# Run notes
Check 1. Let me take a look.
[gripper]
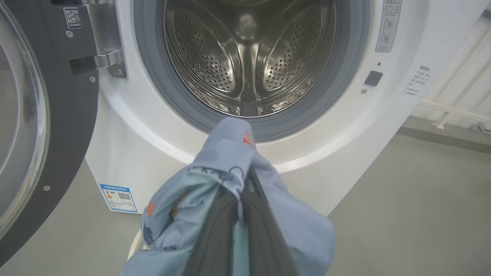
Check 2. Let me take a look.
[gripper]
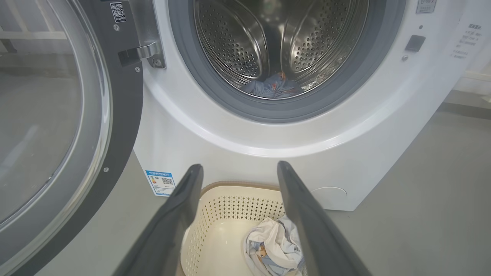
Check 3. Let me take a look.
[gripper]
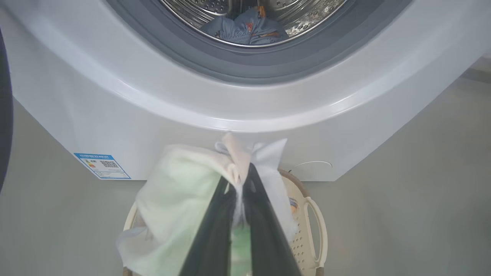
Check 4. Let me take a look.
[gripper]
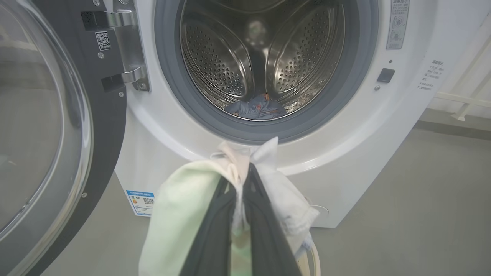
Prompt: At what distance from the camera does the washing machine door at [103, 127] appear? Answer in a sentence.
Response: The depth of the washing machine door at [103, 127] is 244 mm.

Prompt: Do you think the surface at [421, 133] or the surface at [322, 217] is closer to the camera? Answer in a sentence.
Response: Of the surface at [421, 133] and the surface at [322, 217], the camera is closer to the surface at [322, 217].

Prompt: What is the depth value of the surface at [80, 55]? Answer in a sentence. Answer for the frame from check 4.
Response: The z-distance from the camera to the surface at [80, 55] is 199 mm.

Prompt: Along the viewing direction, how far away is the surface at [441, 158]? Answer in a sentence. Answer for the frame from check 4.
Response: The image puts the surface at [441, 158] at a depth of 900 mm.

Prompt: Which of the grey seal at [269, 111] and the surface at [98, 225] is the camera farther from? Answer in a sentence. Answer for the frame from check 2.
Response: Of the grey seal at [269, 111] and the surface at [98, 225], the camera is farther from the surface at [98, 225].

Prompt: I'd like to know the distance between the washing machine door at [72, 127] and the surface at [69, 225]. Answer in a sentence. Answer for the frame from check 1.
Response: The actual distance between the washing machine door at [72, 127] and the surface at [69, 225] is close to 398 mm.

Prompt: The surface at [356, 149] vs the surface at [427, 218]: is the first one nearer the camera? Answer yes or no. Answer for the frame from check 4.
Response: yes

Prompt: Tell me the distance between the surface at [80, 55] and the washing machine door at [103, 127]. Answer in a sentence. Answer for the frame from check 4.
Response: The distance of the surface at [80, 55] from the washing machine door at [103, 127] is about 89 mm.

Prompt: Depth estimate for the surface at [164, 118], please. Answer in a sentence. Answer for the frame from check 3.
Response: Along the camera's viewing axis, the surface at [164, 118] is 261 mm out.

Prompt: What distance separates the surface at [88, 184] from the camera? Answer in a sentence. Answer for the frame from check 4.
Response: From the lens, the surface at [88, 184] is about 241 mm away.

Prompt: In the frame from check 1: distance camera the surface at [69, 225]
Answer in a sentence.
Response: The range from the camera to the surface at [69, 225] is 446 mm.

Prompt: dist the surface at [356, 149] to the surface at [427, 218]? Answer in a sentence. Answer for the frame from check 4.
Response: A string stretched from the surface at [356, 149] to the surface at [427, 218] would measure 544 mm.

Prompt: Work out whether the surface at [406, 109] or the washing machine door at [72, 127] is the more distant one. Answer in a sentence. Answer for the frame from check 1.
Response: When the surface at [406, 109] and the washing machine door at [72, 127] are compared by camera distance, the farther is the surface at [406, 109].

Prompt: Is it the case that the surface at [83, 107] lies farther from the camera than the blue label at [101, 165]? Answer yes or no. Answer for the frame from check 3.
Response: no

